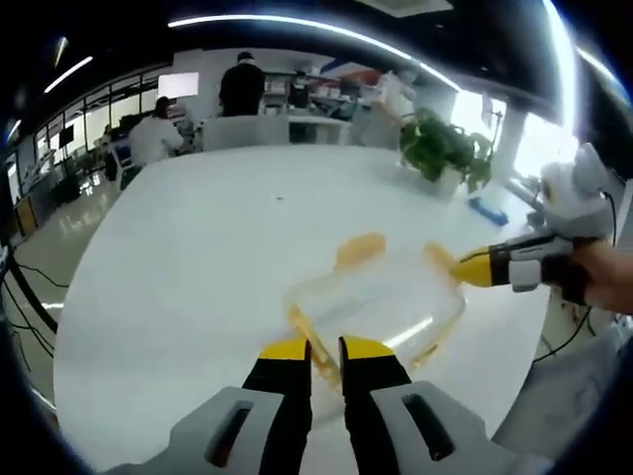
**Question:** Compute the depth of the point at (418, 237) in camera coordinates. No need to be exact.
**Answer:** 17 in

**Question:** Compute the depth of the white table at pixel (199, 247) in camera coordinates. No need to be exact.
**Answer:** 13 in

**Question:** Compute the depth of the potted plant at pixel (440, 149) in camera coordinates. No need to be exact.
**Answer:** 22 in

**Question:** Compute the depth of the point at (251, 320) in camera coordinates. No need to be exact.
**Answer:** 9 in

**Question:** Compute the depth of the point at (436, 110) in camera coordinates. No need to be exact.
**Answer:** 146 in

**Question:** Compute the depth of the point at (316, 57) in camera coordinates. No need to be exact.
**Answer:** 126 in

